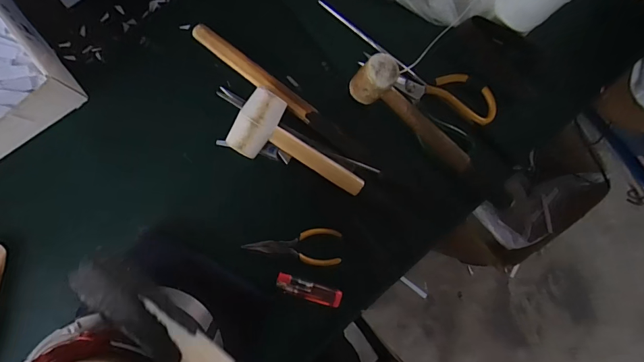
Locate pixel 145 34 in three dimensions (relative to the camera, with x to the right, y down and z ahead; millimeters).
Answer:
(-224, -185, 488)

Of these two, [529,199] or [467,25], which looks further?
[529,199]

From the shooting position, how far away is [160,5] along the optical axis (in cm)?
49.5

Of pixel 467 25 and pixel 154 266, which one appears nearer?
pixel 154 266

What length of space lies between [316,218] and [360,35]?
248mm

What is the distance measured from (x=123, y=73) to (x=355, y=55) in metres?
0.295

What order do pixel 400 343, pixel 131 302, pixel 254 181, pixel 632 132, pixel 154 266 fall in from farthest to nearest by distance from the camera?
pixel 400 343 > pixel 632 132 > pixel 254 181 > pixel 154 266 > pixel 131 302

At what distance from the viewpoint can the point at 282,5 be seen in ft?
1.710

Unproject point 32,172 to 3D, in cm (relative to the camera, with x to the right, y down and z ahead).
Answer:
(-35.1, -1.0, 46.6)

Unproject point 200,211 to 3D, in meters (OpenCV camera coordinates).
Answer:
(-0.151, 0.038, 0.480)

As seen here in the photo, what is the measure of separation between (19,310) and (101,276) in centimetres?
27.9

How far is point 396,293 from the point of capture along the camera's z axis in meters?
1.310

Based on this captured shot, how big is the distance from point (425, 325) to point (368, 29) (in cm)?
109.5

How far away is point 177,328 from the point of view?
0.285 meters

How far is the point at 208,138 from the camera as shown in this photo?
0.490 m

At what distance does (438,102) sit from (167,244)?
1.271 ft

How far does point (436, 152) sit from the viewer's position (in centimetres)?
48.2

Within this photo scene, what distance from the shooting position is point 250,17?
1.698 ft

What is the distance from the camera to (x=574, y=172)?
922 millimetres

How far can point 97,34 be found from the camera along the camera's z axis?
480 mm

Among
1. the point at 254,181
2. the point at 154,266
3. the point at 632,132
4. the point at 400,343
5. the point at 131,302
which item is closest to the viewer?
the point at 131,302

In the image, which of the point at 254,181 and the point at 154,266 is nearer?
the point at 154,266

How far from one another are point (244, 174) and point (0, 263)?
29.0 centimetres
